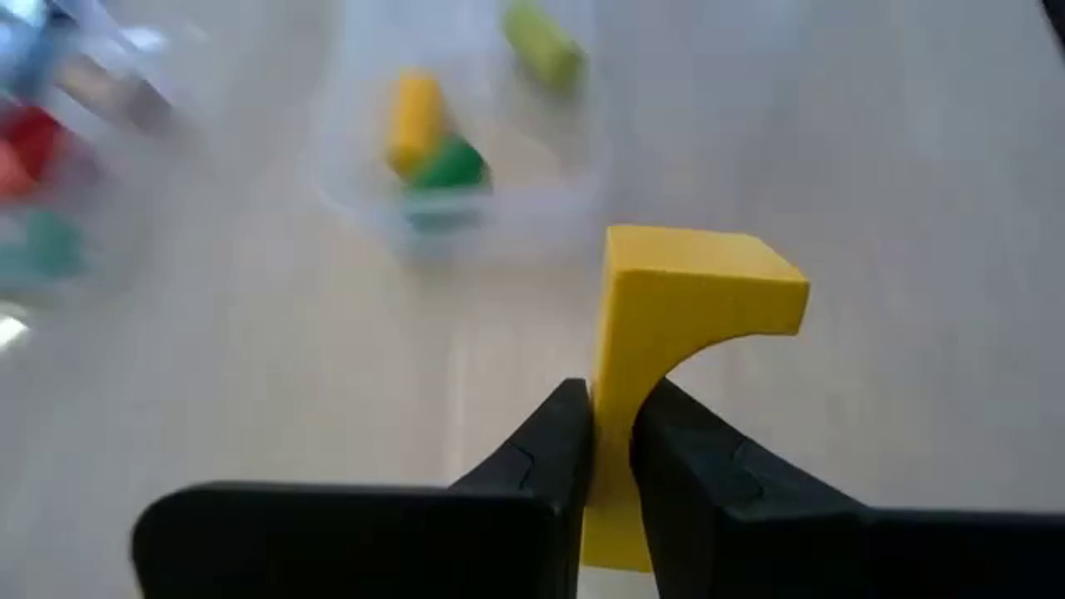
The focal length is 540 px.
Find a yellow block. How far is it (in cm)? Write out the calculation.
Location: (416, 125)
Edges: (390, 122), (443, 128)
Span in pixels = √((443 - 390)² + (128 - 122)²) = 53 px
Real span ≈ 3.1 cm
Distance from the camera = focal length × real span / span in pixels = 540 × 3.1 / 53 = 31.6 cm
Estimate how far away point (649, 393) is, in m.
0.092
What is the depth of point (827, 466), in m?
0.246
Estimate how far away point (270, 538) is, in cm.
3.5
